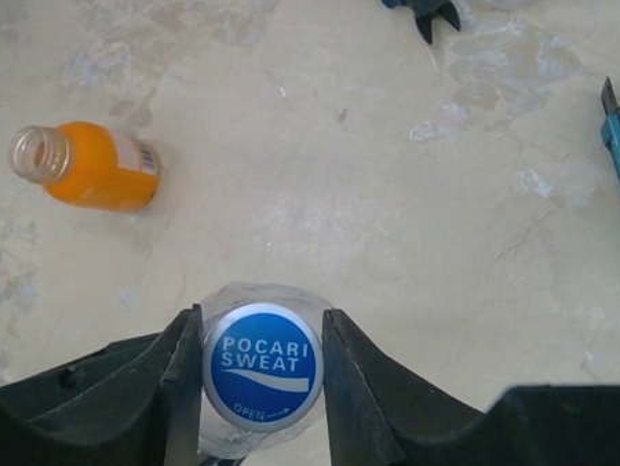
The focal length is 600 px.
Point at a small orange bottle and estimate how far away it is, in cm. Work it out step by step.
Pixel: (94, 167)
Edge pixels: (13, 141), (156, 189)
Size in the image = √((156 - 13)² + (189 - 141)²) = 151 px
Physical size ≈ 11.8 cm
Distance = focal length × physical size / size in the image = 600 × 11.8 / 151 = 46.9 cm
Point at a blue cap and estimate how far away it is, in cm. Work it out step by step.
Pixel: (261, 350)
Edge pixels: (263, 302), (263, 432)
Size in the image = 432 - 302 = 130 px
Physical size ≈ 2.7 cm
Distance = focal length × physical size / size in the image = 600 × 2.7 / 130 = 12.5 cm
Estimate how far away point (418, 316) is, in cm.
39.9
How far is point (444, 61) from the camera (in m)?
0.415
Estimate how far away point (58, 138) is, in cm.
41.3
